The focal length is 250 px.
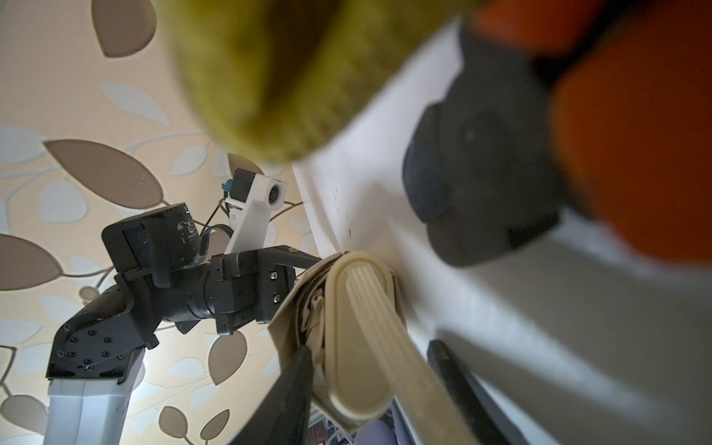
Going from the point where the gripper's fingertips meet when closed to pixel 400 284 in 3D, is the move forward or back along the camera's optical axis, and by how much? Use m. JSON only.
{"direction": "forward", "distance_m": 0.019}

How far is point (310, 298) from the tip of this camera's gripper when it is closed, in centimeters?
3.2

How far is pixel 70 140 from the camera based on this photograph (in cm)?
37.3

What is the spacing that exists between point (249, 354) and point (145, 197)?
1.373 feet

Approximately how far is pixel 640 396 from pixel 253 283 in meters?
0.273

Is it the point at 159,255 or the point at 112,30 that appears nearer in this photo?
the point at 159,255

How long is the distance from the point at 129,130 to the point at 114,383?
1.116 ft

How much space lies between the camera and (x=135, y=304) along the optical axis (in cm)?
25.2

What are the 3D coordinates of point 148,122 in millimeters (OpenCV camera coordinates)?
(-344, -144, 402)

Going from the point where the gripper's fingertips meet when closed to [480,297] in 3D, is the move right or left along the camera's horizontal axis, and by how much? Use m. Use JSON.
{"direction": "right", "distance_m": 0.029}

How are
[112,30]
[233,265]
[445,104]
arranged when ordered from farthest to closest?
[112,30] → [233,265] → [445,104]

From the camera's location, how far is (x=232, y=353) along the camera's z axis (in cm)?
61.1

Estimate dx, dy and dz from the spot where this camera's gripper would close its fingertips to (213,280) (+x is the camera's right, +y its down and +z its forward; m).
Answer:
(-0.150, 0.008, 0.155)

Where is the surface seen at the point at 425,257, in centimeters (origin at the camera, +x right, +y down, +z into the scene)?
(2.1, 1.2, 8.3)

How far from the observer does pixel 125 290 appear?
0.833 ft

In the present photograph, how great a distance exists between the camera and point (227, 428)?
27.12 inches

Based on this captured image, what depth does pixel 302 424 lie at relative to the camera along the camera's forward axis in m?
0.079

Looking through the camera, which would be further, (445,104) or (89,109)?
(89,109)

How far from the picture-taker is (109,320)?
0.804 ft

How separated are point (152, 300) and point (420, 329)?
29.7cm

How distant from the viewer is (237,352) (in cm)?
61.5

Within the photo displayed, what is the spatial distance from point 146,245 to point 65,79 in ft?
1.010

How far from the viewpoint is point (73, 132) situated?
14.64 inches

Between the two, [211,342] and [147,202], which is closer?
[147,202]

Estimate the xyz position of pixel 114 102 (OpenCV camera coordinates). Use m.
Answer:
(-0.377, -0.164, 0.378)

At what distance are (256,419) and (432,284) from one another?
0.204 ft

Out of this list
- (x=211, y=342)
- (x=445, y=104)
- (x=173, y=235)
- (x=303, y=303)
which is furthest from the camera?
(x=211, y=342)
